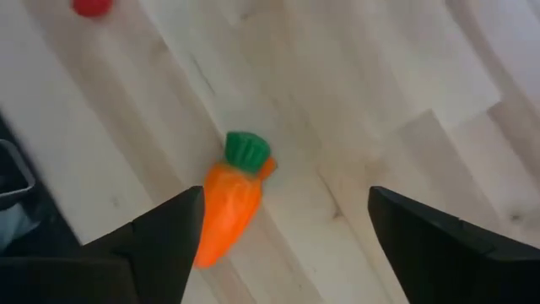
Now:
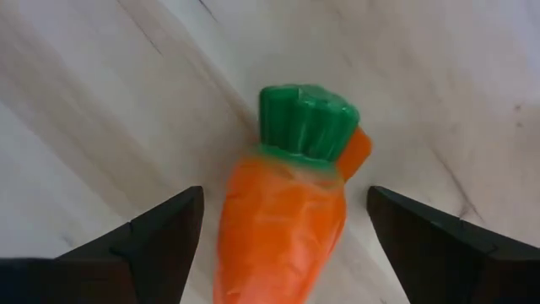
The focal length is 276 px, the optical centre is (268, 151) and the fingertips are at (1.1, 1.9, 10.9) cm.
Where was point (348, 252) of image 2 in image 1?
[267, 225]
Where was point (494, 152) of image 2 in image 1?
[353, 182]
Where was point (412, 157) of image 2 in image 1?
[307, 177]
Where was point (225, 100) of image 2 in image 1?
[212, 132]
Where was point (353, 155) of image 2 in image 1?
[266, 168]
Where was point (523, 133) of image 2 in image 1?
[369, 173]
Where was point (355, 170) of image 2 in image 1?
[268, 175]
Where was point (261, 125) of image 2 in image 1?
[225, 146]
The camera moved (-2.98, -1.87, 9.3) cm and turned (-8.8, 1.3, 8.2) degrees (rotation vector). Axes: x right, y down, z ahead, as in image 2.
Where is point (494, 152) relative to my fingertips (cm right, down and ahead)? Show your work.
Match in image 1: (353, 182)
Lens distortion: small
Without the rotation = (353, 182) rotated by (8.8, -1.3, -8.2) degrees = (347, 128)
Parallax in x = 347 - 494 = -147 px
Pixels from centre = 347 - 268 = 79 px
Depth = (focal length * move right - pixels from centre * move ahead) / parallax = (276 * (-2.98) - 79 * 9.3) / (-147) = (-822.48 - 734.7) / (-147) = -1557.18 / (-147) = 10.6 cm
Right of the camera = (x - centre x) * depth / focal length = (494 - 268) * 10.6 / 276 = 8.7 cm
Down from the camera = (y - centre y) * depth / focal length = (152 - 151) * 10.6 / 276 = 0.0 cm
From the fingertips = (right, down, depth) - fingertips = (8.7, 0.0, 10.6) - (1.1, 1.9, 10.9) = (7.6, -1.9, -0.3) cm
Between the fingers? no
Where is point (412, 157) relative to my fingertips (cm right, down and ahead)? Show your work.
Match in image 1: (307, 177)
Lens distortion: small
Without the rotation = (307, 177) rotated by (8.8, -1.3, -8.2) degrees = (301, 129)
Parallax in x = 301 - 412 = -111 px
Pixels from centre = 301 - 268 = 33 px
Depth = (focal length * move right - pixels from centre * move ahead) / parallax = (276 * (-2.98) - 33 * 9.3) / (-111) = (-822.48 - 306.9) / (-111) = -1129.38 / (-111) = 10.2 cm
Right of the camera = (x - centre x) * depth / focal length = (412 - 268) * 10.2 / 276 = 5.3 cm
Down from the camera = (y - centre y) * depth / focal length = (157 - 151) * 10.2 / 276 = 0.2 cm
From the fingertips = (right, down, depth) - fingertips = (5.3, 0.2, 10.2) - (1.1, 1.9, 10.9) = (4.2, -1.7, -0.7) cm
Between the fingers? maybe
